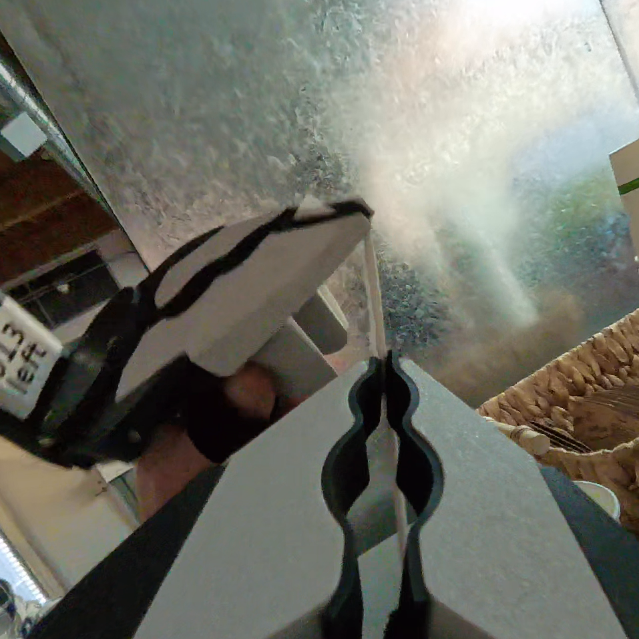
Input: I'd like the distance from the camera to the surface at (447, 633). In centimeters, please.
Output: Around 6.1 cm.
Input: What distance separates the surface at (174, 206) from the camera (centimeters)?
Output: Around 70.3 cm.
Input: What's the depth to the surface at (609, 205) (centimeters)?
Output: Around 75.8 cm.
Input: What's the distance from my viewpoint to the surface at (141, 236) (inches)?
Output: Around 27.4 in.
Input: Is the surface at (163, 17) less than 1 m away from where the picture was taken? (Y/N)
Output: Y.
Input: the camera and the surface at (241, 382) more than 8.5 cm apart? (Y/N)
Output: Y.
